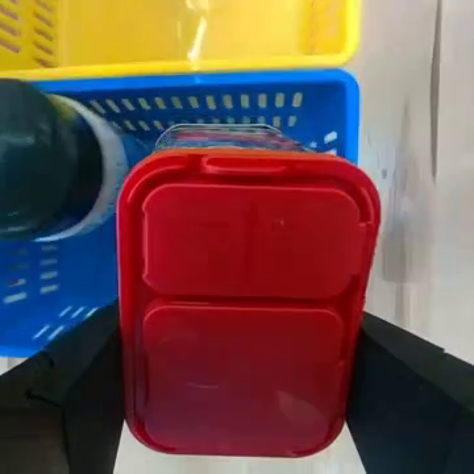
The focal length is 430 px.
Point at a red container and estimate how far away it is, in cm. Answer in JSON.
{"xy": [246, 296], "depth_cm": 8.0}
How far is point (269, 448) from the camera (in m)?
0.091
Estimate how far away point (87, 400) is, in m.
0.070
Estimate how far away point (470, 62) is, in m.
0.198
